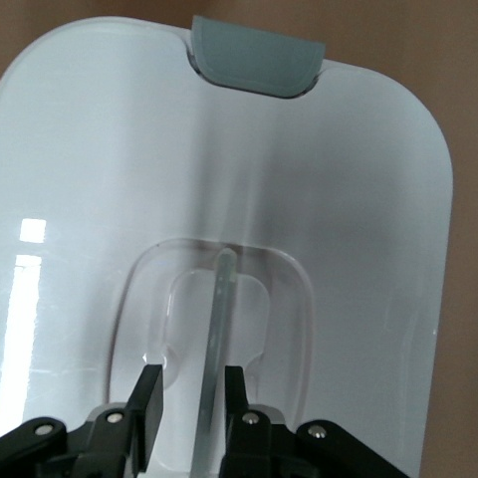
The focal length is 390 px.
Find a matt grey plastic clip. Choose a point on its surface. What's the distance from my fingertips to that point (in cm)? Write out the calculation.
Where the fingertips would meet: pixel (193, 389), depth ≈ 16.4 cm
Matt grey plastic clip: pixel (237, 57), depth ≈ 20.0 cm
Ahead = object depth - fingertip depth = 20.0 - 16.4 = 3.6 cm
Right of the fingertips ≈ 2.1 cm
Down from the fingertips ≈ -15.9 cm
Straight-line distance = sqrt(ahead^2 + right^2 + down^2) = sqrt(3.6^2 + 2.1^2 + (-15.9)^2) = 16.4 cm
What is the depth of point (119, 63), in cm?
19.3
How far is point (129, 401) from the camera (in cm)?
13.1
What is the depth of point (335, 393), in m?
0.211
